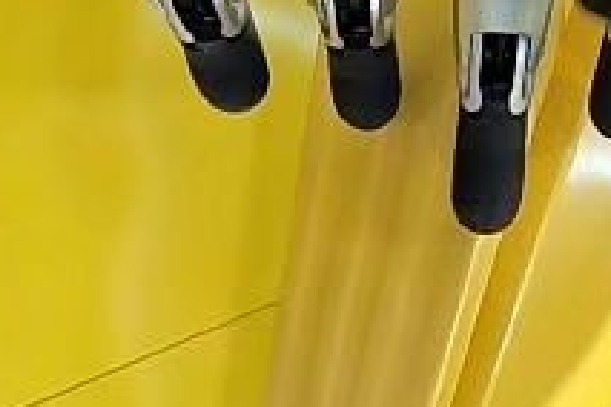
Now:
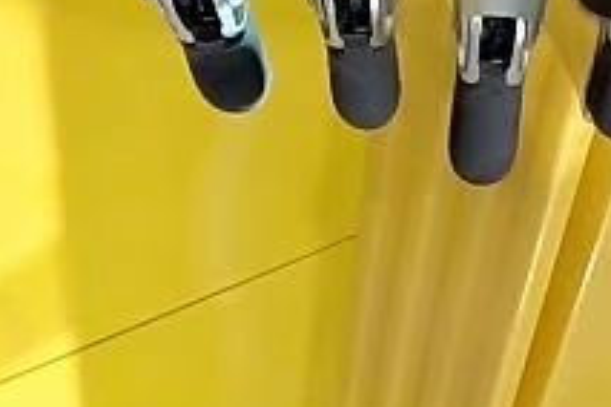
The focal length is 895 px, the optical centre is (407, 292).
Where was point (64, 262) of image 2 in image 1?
out of view
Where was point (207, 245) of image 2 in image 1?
[118, 318]
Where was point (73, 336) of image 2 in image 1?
out of view
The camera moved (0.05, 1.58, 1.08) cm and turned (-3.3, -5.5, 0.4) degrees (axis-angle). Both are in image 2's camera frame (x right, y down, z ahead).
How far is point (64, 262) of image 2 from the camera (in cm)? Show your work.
In image 1: out of view, so can't triangulate
Depth ~ 55.3 cm
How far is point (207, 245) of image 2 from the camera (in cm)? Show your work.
In image 1: (118, 318)
Lens distortion: small
With the camera's turn undone = (118, 318) rotated by (3.3, 5.5, -0.4) degrees = (210, 268)
Disparity in y = 268 - 245 = 23 px
Pixels from centre = 268 - 292 = -24 px
Depth = (focal length * move down - pixels from centre * move ahead) / disparity = (895 * 1.58 - (-24) * 1.08) / 23 = (1414.1 - (-25.92)) / 23 = 1440.02 / 23 = 62.6 cm
